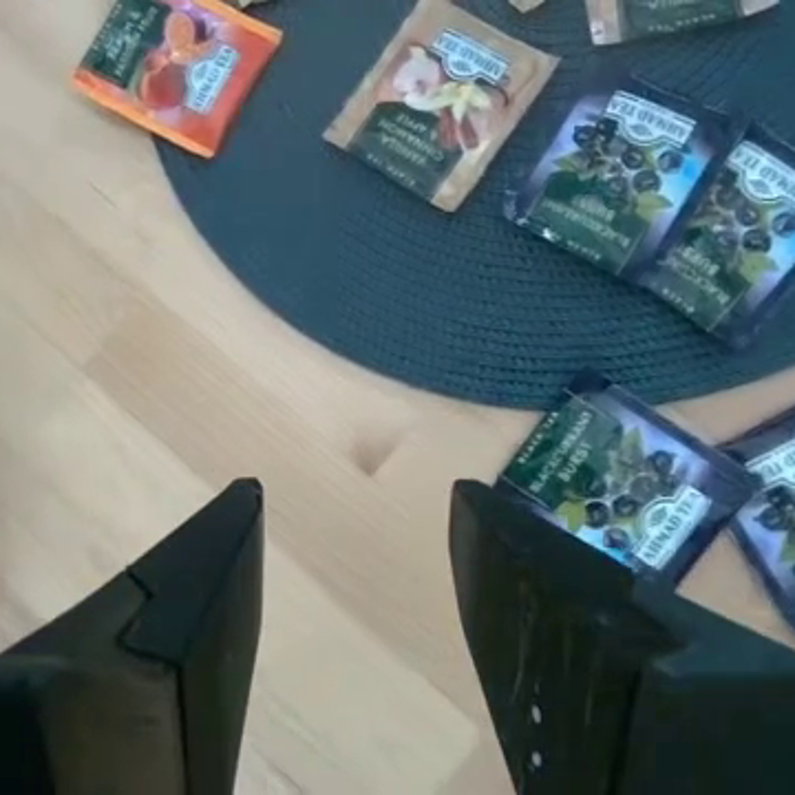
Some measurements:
Horizontally, the gripper falls on this side of the orange-brown tea sachet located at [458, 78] in the photo: left
The vertical direction in the image that takes the gripper away from the orange-brown tea sachet is down.
